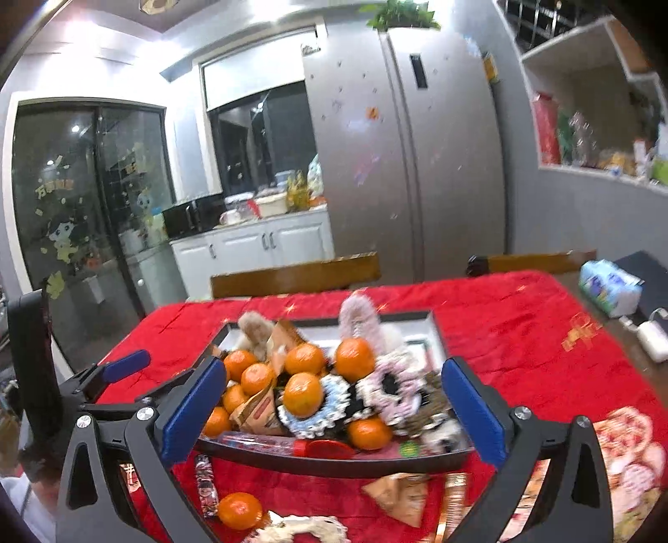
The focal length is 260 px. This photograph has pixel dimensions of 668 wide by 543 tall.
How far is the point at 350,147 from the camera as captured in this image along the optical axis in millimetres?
1023

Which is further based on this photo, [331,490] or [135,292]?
[135,292]

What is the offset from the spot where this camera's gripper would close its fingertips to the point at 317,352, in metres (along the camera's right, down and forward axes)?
(-0.016, 0.028, 0.107)

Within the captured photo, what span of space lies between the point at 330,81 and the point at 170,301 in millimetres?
2012

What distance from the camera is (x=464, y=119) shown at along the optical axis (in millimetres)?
881

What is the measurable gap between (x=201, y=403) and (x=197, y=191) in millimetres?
2332

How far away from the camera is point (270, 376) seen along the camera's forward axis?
0.23m

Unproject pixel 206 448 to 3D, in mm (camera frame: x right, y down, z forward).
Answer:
(-124, 161, 192)

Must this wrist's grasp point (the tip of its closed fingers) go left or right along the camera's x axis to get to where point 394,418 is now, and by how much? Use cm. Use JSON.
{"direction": "right", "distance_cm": 4.7}

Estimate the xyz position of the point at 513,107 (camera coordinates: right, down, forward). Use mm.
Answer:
(813, -799, 735)

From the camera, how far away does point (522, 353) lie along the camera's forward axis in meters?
0.25

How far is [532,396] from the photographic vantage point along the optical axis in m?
0.20

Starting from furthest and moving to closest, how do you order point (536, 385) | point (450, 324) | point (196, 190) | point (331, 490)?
point (196, 190), point (450, 324), point (536, 385), point (331, 490)

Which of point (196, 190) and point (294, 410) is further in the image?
point (196, 190)

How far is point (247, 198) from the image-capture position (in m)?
1.85

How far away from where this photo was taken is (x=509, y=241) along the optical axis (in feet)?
3.62

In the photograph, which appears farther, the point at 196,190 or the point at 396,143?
the point at 196,190

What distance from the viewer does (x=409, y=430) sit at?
0.592ft

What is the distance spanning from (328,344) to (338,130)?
1.00 m

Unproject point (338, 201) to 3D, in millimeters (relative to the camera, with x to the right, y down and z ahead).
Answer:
(26, -376, 1138)

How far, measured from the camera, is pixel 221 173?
6.400 feet

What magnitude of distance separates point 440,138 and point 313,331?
1.05 metres

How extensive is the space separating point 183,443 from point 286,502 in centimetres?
16.1

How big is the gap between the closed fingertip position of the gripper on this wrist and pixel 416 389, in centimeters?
11.0

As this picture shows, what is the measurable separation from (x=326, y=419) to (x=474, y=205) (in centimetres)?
119.2

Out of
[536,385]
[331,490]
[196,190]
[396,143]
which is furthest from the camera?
[196,190]

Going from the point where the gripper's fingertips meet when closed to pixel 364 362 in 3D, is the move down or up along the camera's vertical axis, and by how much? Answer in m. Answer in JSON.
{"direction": "down", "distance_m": 0.035}
